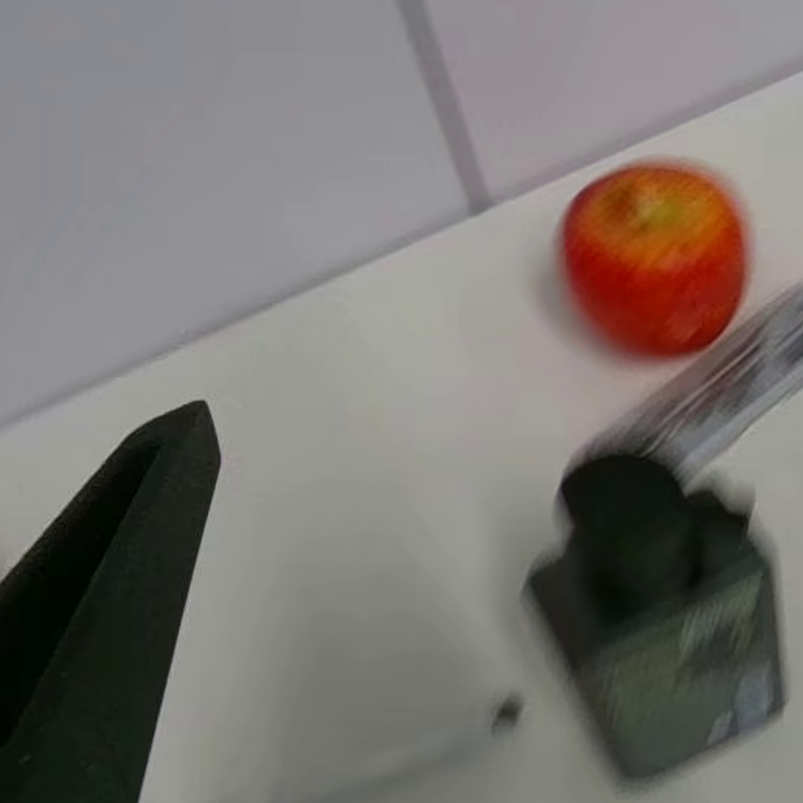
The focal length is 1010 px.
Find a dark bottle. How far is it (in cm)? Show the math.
Location: (657, 598)
Endpoints: (559, 648), (761, 552)
Apparent size = √((761 - 559)² + (648 - 552)²) = 224 px
True size ≈ 5.9 cm
Depth = focal length · true size / apparent size = 1010 · 5.9 / 224 = 26.6 cm
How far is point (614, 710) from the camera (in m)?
0.28
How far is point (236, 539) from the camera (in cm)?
45.0
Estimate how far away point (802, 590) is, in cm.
36.8
